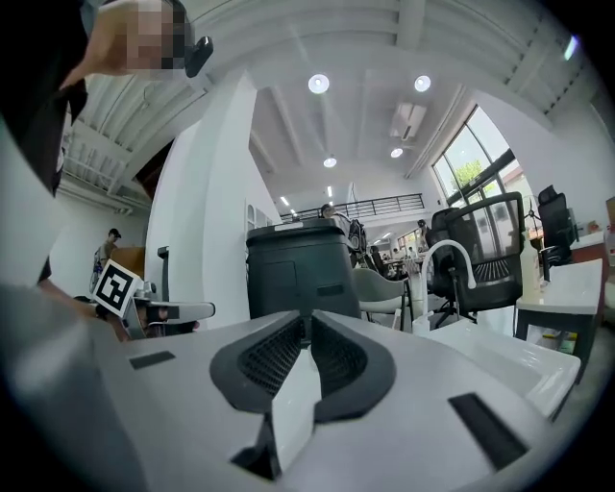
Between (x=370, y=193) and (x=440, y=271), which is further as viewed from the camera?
(x=370, y=193)

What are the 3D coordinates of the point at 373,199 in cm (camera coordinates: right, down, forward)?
(301.4, -200.7, 622.0)

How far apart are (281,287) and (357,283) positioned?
64.0cm

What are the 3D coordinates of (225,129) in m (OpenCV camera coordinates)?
(-0.397, -0.548, 0.537)

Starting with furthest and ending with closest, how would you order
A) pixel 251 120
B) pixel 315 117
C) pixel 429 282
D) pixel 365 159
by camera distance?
pixel 365 159, pixel 315 117, pixel 429 282, pixel 251 120

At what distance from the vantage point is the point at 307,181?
21.541 ft

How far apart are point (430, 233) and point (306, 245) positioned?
1.219 m

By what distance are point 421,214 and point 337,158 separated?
4.705 meters

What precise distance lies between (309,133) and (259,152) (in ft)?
7.295

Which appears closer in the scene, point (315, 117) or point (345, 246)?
point (345, 246)

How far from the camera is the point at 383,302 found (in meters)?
0.971

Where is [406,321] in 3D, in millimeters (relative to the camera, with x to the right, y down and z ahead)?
(791, 629, 946)

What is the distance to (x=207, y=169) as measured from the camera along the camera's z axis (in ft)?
1.529

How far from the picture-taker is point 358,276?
1.009 meters

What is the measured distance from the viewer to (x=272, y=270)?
64.9 cm

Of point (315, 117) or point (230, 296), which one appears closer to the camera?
point (230, 296)

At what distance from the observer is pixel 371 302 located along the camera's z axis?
100.4 cm

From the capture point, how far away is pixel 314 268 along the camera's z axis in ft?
2.082

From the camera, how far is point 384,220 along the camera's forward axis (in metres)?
6.035

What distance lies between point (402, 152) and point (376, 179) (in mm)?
1723

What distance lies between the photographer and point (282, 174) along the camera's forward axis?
659.7 centimetres

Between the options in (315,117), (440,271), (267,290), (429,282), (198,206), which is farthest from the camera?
(315,117)

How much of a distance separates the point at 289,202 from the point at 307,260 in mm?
6675
